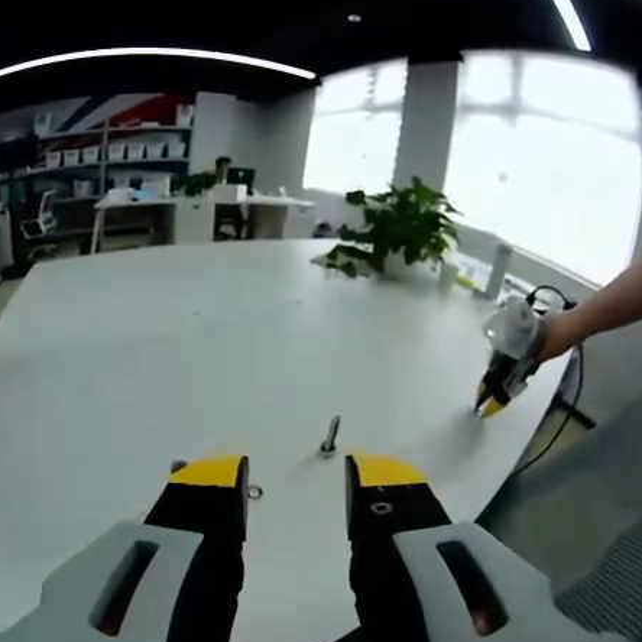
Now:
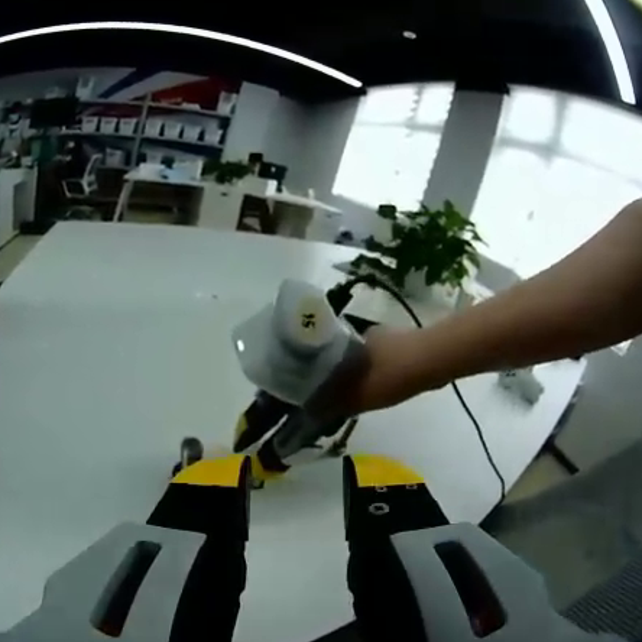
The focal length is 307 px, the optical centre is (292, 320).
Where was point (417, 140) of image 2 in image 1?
[378, 121]
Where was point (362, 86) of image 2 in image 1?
[316, 76]
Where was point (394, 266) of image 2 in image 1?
[371, 251]
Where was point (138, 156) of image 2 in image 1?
[105, 183]
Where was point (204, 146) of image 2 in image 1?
[169, 162]
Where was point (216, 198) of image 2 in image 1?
[188, 212]
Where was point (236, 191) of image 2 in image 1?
[207, 202]
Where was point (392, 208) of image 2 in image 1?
[361, 194]
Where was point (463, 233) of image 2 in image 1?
[436, 207]
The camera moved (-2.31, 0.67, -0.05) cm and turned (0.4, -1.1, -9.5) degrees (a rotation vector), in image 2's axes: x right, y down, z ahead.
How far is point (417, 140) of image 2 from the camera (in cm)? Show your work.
In image 1: (378, 121)
Lens distortion: too large to triangulate
Depth by eye ≈ 276.1 cm
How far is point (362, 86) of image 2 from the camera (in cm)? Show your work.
In image 1: (316, 76)
Lens distortion: too large to triangulate
Depth by eye ≈ 339.9 cm
